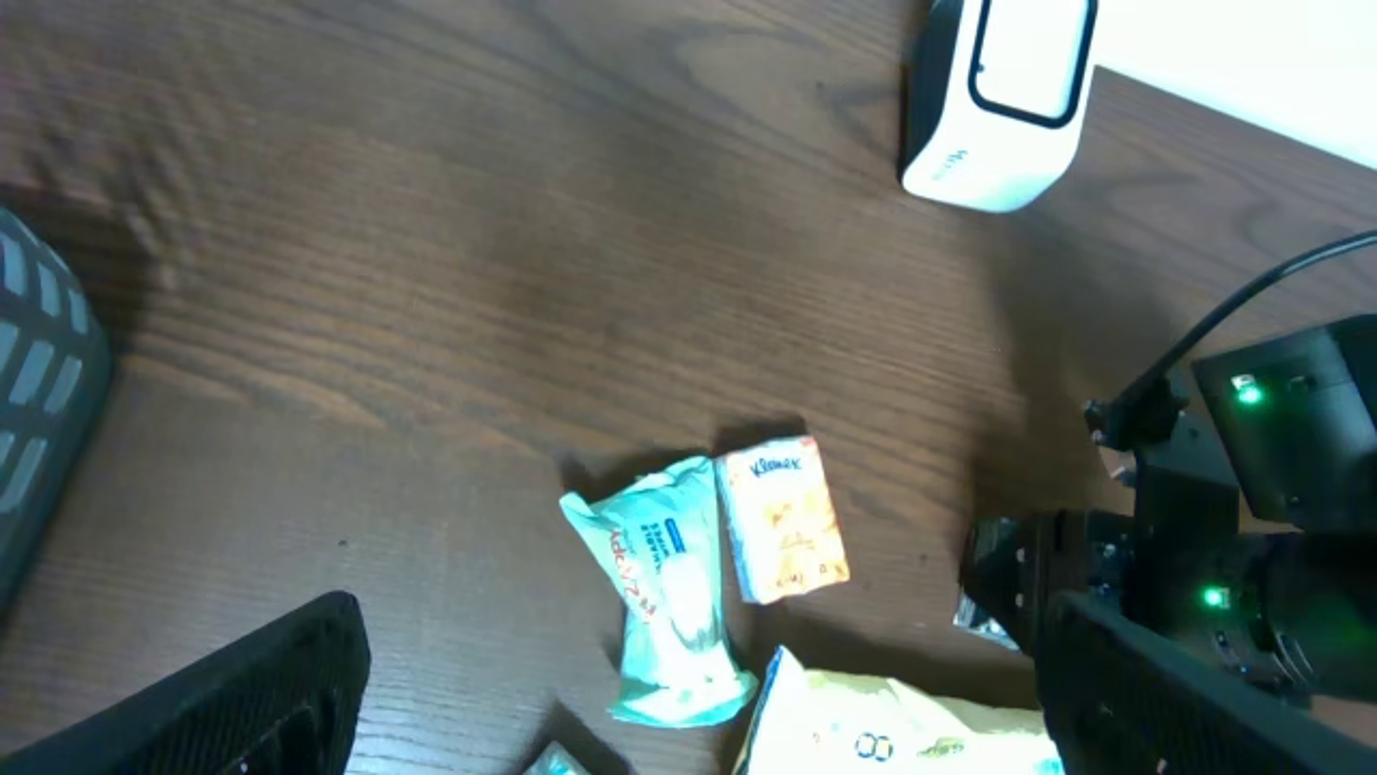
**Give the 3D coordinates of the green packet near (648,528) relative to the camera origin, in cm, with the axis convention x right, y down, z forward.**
(-2.1, 6.3, 31.6)

